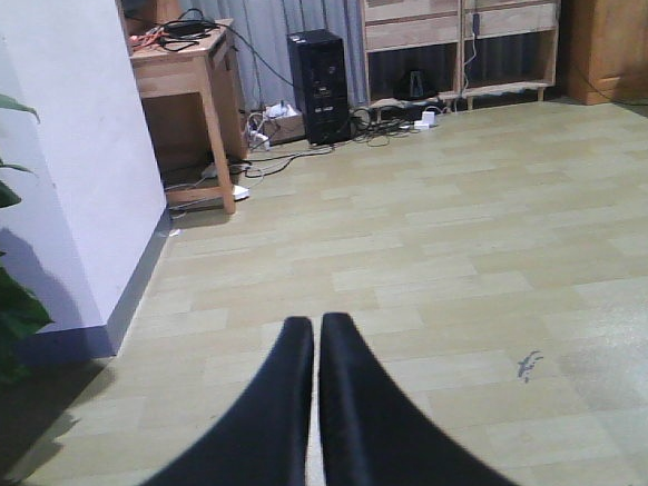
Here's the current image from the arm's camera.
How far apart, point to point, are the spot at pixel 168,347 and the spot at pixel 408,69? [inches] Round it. 106 in
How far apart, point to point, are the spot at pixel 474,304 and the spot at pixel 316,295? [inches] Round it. 19 in
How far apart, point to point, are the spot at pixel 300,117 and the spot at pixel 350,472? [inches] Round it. 130 in
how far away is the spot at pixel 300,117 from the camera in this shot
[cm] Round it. 328 cm
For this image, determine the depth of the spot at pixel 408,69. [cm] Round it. 367 cm
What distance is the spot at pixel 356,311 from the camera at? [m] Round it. 1.69 m
